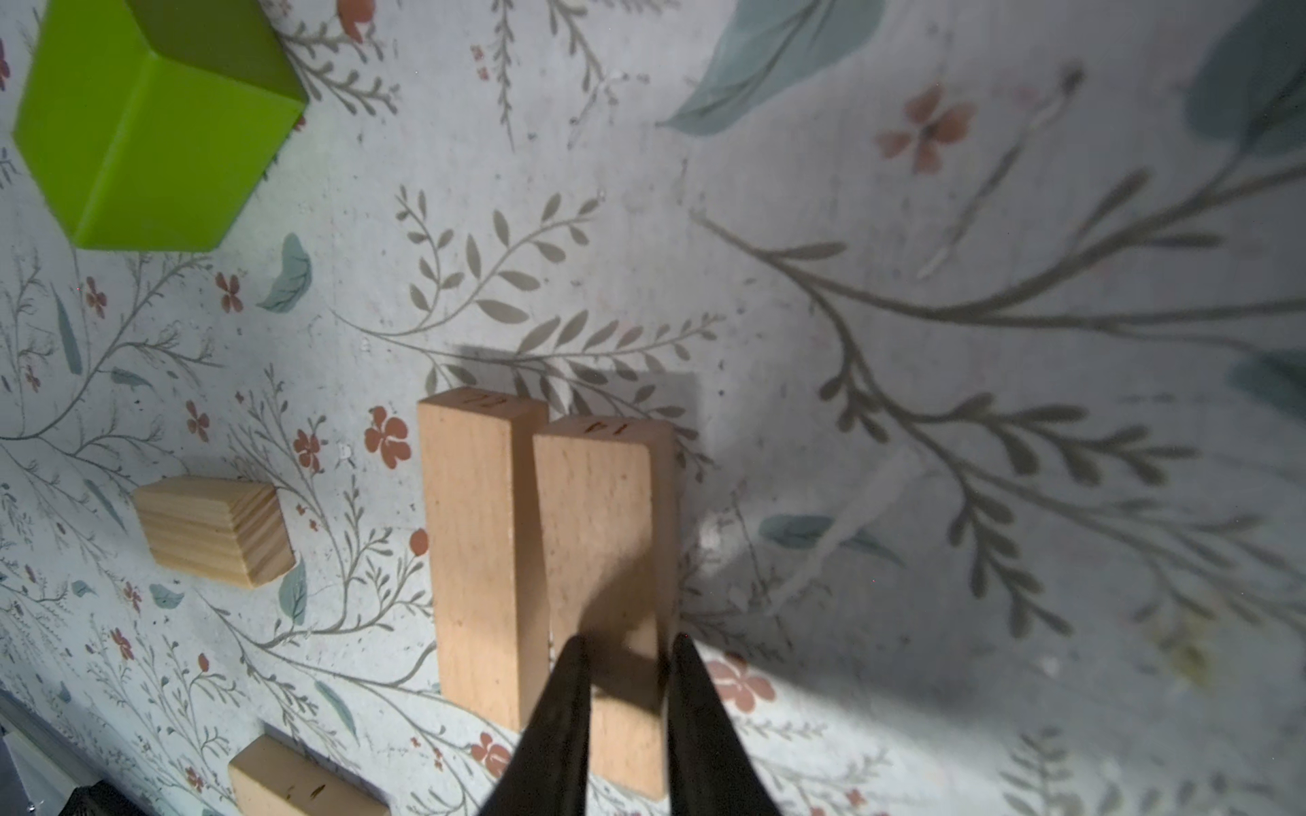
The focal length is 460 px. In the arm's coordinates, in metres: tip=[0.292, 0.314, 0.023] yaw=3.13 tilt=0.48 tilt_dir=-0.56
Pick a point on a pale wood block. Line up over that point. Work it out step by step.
Pale wood block: pixel (478, 426)
Where the gripper would land: (625, 659)
Gap right in the picture ≈ -0.031 m
Gap up in the picture ≈ 0.044 m
Picture right, in the arm's axes = (cos(yaw), sin(yaw)) = (cos(3.13), sin(3.13)) = (-1.000, 0.012)
Picture up, in the arm's axes = (-sin(yaw), cos(yaw)) = (-0.012, -1.000)
Move = gap right × picture right + gap up × picture up = -0.031 × (-1.000, 0.012) + 0.044 × (-0.012, -1.000) = (0.030, -0.044) m
Target = tip + move = (0.292, 0.314) + (0.030, -0.044) = (0.322, 0.270) m
Distance to move = √(0.030² + (-0.044)²) = 0.053 m
Lined up before the move (within 0.02 m)? 0.053 ≥ 0.02, so no
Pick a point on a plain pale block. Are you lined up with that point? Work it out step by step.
Plain pale block: pixel (211, 522)
Where the gripper would land: (625, 659)
Gap right in the picture ≈ -0.142 m
Gap up in the picture ≈ 0.001 m
Picture right, in the arm's axes = (cos(yaw), sin(yaw)) = (cos(3.13), sin(3.13)) = (-1.000, 0.012)
Picture up, in the arm's axes = (-sin(yaw), cos(yaw)) = (-0.012, -1.000)
Move = gap right × picture right + gap up × picture up = -0.142 × (-1.000, 0.012) + 0.001 × (-0.012, -1.000) = (0.142, -0.003) m
Target = tip + move = (0.292, 0.314) + (0.142, -0.003) = (0.434, 0.311) m
Distance to move = √(0.142² + (-0.003)²) = 0.142 m
Lined up (within 0.02 m)? 0.142 ≥ 0.02, so no
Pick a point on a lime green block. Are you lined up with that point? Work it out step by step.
Lime green block: pixel (165, 100)
Where the gripper would land: (625, 659)
Gap right in the picture ≈ -0.091 m
Gap up in the picture ≈ 0.104 m
Picture right, in the arm's axes = (cos(yaw), sin(yaw)) = (cos(3.13), sin(3.13)) = (-1.000, 0.012)
Picture up, in the arm's axes = (-sin(yaw), cos(yaw)) = (-0.012, -1.000)
Move = gap right × picture right + gap up × picture up = -0.091 × (-1.000, 0.012) + 0.104 × (-0.012, -1.000) = (0.090, -0.105) m
Target = tip + move = (0.292, 0.314) + (0.090, -0.105) = (0.382, 0.209) m
Distance to move = √(0.090² + (-0.105)²) = 0.138 m
Lined up (within 0.02 m)? 0.138 ≥ 0.02, so no
